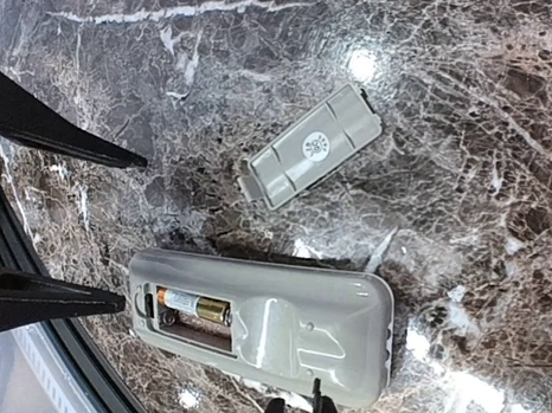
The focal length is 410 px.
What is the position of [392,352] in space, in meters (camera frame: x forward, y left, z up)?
(0.138, -0.042, -0.053)

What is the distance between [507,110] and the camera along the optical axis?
11.3 centimetres

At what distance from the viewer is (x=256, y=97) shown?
0.168 metres

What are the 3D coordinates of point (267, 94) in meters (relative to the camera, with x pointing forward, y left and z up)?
(0.165, 0.004, 0.047)

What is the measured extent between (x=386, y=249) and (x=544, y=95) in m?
0.076

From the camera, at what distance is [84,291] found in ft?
0.463

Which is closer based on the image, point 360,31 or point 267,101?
point 360,31

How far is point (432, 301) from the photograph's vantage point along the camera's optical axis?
0.424 feet

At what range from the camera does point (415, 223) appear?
0.435ft

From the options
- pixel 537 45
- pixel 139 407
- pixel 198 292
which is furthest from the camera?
pixel 139 407

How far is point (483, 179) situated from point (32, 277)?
0.558 ft

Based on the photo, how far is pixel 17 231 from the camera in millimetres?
330

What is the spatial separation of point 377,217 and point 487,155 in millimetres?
44

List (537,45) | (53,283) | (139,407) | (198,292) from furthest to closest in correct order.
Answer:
(139,407), (198,292), (53,283), (537,45)

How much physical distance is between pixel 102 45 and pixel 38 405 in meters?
0.348

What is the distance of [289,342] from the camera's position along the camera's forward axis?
13.6 centimetres

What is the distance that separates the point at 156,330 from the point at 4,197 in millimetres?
287

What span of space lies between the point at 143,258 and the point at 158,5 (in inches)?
5.52

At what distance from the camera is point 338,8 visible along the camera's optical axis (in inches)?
5.71

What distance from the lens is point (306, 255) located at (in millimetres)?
157

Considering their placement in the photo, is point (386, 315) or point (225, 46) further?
point (225, 46)

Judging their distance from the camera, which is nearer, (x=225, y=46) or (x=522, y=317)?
(x=522, y=317)

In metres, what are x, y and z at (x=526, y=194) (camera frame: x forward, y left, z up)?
(0.111, -0.079, 0.004)
